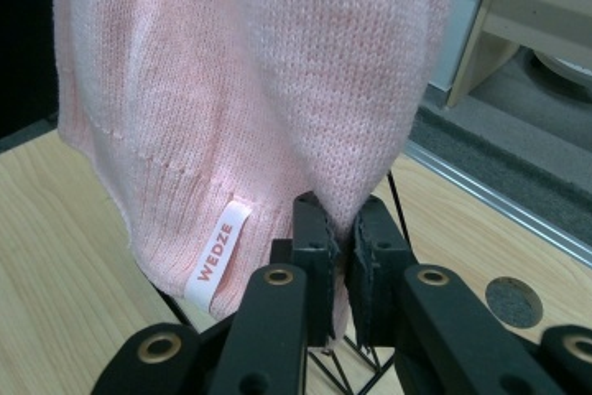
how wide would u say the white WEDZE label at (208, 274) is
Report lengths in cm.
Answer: 1.0 cm.
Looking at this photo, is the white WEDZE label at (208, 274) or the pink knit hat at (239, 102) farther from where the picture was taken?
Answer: The white WEDZE label.
